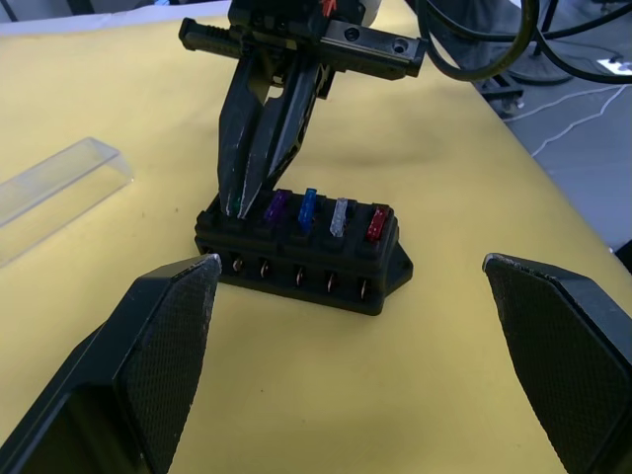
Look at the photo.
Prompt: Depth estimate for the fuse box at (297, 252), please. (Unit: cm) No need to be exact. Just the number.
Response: 17

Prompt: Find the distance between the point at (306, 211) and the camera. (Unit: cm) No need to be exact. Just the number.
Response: 17

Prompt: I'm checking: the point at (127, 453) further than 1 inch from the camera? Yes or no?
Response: yes

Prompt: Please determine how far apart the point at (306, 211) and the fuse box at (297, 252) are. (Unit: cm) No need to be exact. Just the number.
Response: 2

